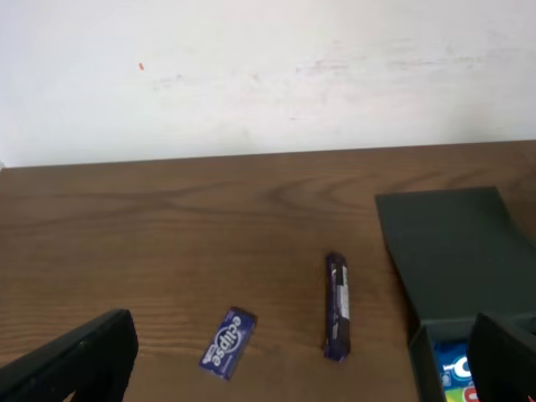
1. does the small blue Eclipse gum packet @ (220, 359) fall within 200 mm of gripper tips
Reply YES or NO.
NO
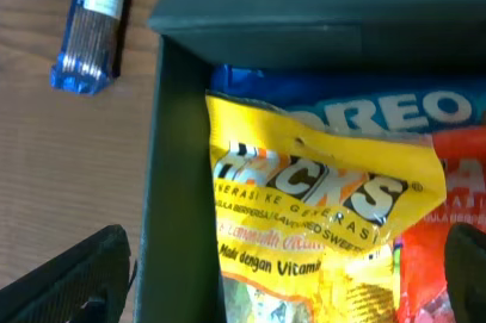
2. does the blue Oreo packet @ (371, 104) fall within 60 mm of gripper tips
Reply YES or NO.
NO
